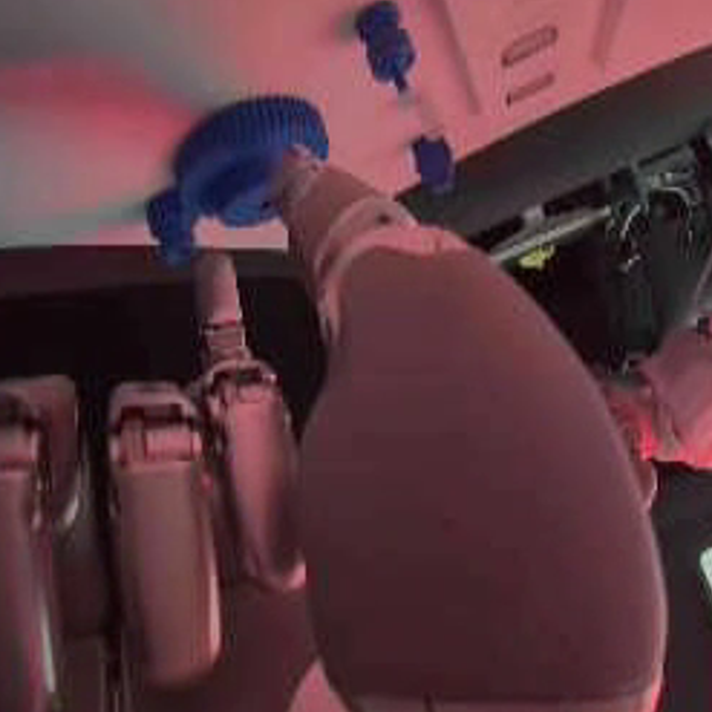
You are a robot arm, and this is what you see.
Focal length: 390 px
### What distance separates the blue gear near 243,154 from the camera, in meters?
0.117 m

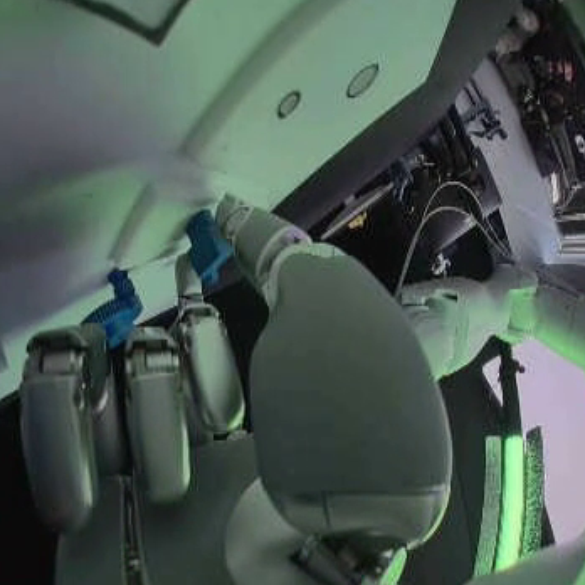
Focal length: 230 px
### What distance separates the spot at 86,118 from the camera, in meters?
0.037 m

